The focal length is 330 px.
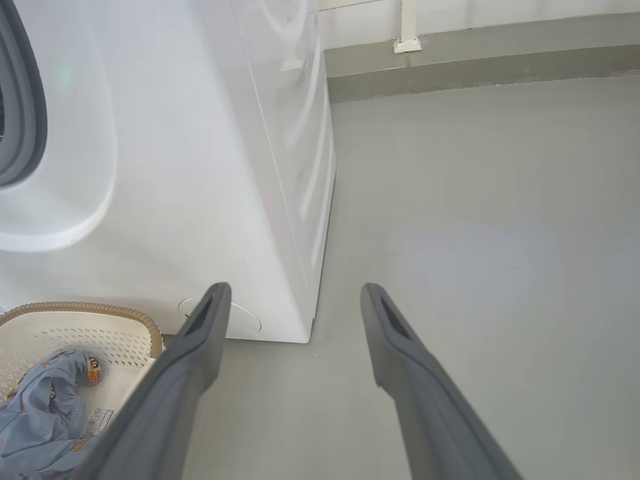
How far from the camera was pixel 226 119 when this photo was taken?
7.81 inches

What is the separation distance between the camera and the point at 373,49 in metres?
0.929

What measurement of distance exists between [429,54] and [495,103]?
0.700 ft

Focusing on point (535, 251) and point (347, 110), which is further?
point (347, 110)

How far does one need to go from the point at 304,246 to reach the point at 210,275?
0.399ft

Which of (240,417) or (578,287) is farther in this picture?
(578,287)

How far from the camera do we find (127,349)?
42.3 centimetres

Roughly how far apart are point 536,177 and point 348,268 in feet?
1.220

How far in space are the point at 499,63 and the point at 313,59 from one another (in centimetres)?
58.4

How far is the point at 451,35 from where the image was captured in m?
0.916

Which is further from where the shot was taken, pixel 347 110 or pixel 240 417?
pixel 347 110

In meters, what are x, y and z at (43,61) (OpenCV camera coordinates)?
(-0.182, -0.119, 0.193)

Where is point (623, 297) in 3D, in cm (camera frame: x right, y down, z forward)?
(38.4, 7.3, 44.4)

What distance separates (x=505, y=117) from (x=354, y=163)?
1.117ft

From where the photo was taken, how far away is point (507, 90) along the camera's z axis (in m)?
0.815

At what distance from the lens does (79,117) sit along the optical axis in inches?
8.71

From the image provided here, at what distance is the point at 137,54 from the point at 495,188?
592 millimetres

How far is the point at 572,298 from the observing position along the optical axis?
1.485 feet

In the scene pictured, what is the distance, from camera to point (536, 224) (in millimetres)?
539

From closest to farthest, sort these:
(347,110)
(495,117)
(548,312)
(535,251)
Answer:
1. (548,312)
2. (535,251)
3. (495,117)
4. (347,110)

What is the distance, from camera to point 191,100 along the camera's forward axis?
0.189 m

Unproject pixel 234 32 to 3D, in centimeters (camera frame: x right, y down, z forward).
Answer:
(-5.3, -13.0, 19.9)

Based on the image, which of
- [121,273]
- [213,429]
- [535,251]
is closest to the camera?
[121,273]
